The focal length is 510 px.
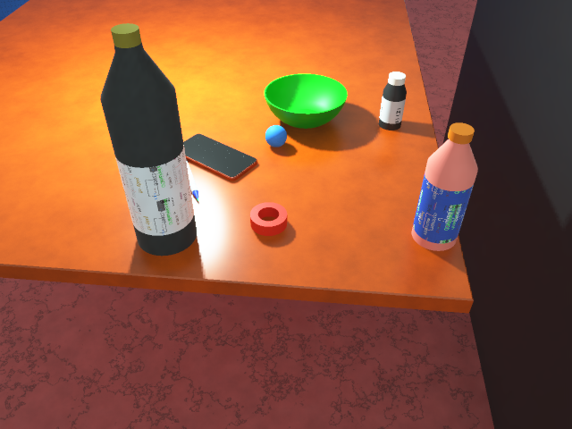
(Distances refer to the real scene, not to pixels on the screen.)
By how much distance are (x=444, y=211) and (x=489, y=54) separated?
1207mm

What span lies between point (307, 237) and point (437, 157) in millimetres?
220

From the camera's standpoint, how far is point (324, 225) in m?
0.78

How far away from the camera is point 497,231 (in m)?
1.50

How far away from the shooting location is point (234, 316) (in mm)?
1704

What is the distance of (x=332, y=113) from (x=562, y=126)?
0.55 metres

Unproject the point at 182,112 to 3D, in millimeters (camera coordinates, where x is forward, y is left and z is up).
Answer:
(1038, 209, 207)

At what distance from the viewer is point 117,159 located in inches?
25.37

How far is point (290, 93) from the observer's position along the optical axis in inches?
41.16

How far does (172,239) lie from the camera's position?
0.72m

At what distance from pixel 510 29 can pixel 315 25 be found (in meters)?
0.58

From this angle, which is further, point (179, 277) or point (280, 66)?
point (280, 66)

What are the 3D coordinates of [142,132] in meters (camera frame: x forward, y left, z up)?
(0.600, 0.168, 0.096)

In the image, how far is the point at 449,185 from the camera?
66.6 cm

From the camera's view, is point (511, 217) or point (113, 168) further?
point (511, 217)

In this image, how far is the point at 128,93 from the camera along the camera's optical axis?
22.68 inches

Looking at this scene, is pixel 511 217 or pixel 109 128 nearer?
pixel 109 128
